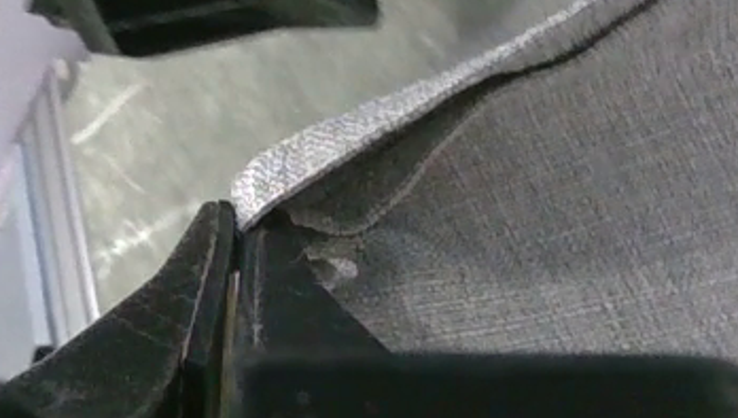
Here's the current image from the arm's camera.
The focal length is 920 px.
Of the two, point (376, 62) and point (361, 147), the farther is point (376, 62).
When point (251, 329) and point (673, 300) are compared by distance to the camera, the closer is point (251, 329).
When point (493, 225) and point (344, 1) are compared by camera distance, the farther is point (344, 1).
Point (482, 3) appears at a camera distance of 28 centimetres.
Measured point to point, point (251, 329) and point (493, 225) are 11 centimetres apart.
From point (376, 62) to point (344, 1) it is 6 centimetres.
